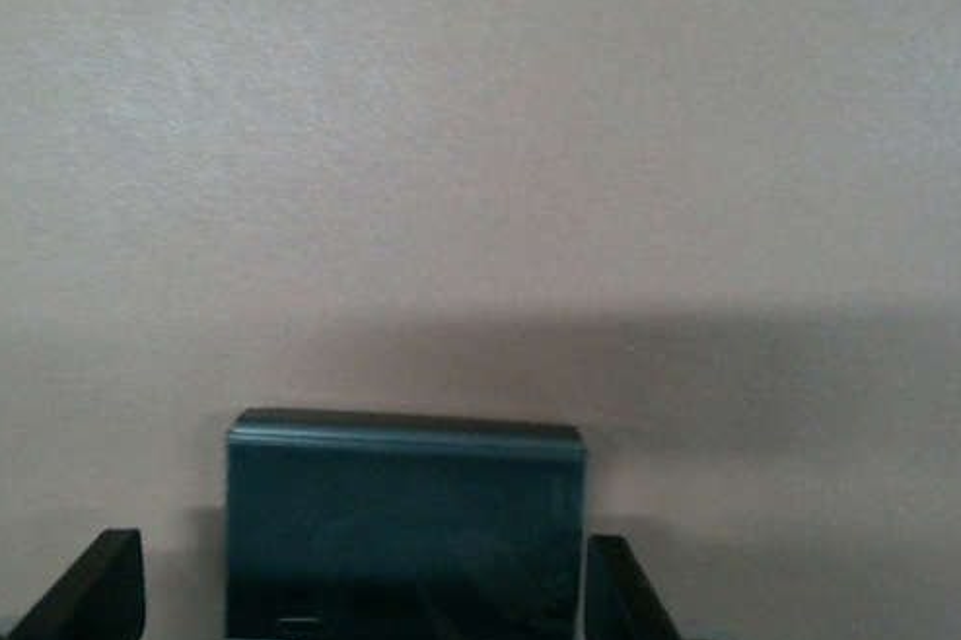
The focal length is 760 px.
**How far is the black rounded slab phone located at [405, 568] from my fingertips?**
It measures 12 millimeters.

